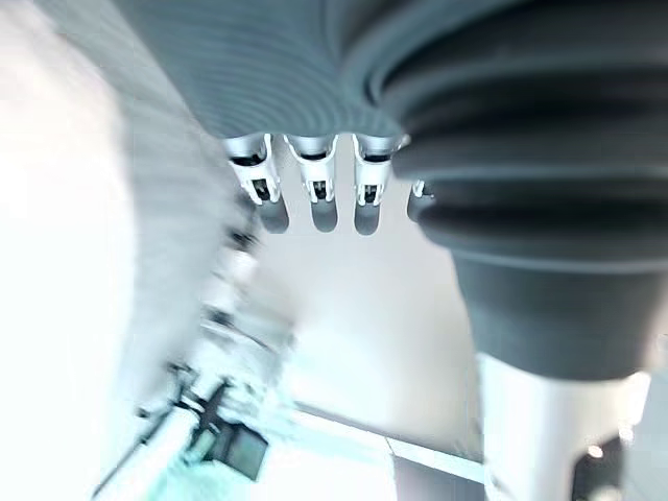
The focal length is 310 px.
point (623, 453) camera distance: 6.7 cm
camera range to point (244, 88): 7.5 cm
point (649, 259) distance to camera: 5.0 cm
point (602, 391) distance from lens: 6.3 cm
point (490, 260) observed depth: 6.6 cm
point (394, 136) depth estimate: 8.5 cm
